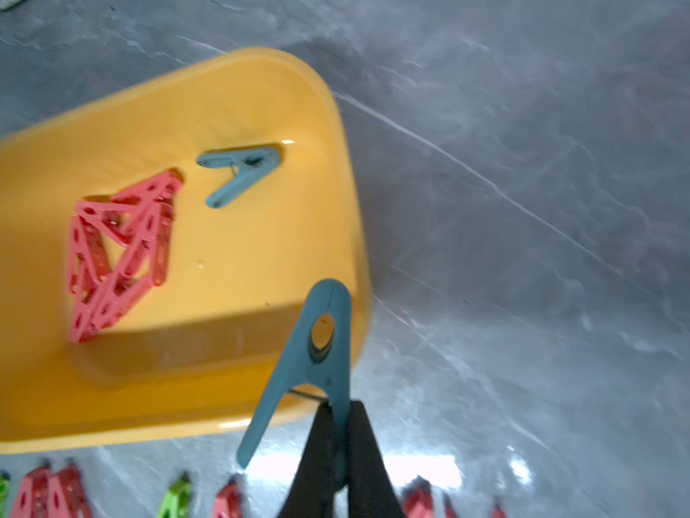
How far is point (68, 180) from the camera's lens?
7.74 inches

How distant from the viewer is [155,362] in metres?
0.199

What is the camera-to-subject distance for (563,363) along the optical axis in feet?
0.549

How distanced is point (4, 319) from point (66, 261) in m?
0.050

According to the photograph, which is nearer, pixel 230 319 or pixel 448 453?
pixel 448 453

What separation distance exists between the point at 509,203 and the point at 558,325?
70 mm

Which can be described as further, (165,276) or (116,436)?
(165,276)

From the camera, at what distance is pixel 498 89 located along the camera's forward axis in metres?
0.184

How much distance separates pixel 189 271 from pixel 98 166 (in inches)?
3.62

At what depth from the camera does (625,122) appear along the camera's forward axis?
6.75 inches

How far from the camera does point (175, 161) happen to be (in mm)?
205

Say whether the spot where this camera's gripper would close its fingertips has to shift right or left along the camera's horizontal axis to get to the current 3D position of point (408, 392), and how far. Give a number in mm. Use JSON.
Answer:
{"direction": "right", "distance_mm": 42}

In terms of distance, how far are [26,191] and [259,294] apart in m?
0.168

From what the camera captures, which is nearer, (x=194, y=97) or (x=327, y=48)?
(x=194, y=97)

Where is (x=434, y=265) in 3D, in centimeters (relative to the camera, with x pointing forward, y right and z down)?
(18.2, 5.4, 0.3)

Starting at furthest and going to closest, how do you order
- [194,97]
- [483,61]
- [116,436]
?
[483,61] > [194,97] > [116,436]

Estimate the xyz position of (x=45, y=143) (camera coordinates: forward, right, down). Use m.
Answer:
(0.165, -0.182, -0.065)

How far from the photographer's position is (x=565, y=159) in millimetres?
175

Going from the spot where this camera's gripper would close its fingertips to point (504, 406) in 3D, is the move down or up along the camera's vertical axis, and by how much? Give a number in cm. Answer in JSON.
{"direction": "down", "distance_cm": 2.9}

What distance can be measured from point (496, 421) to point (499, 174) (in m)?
0.134

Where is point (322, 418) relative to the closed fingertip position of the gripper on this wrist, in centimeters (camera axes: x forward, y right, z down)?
(-1.2, -0.2, -0.6)

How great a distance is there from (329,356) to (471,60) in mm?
196

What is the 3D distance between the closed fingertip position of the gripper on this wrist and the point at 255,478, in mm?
136

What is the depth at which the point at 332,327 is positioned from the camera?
94mm

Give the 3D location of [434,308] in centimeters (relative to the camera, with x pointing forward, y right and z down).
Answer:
(18.0, 5.4, 2.8)

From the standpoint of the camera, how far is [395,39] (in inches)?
7.74

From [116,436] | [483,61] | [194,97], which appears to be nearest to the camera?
[116,436]
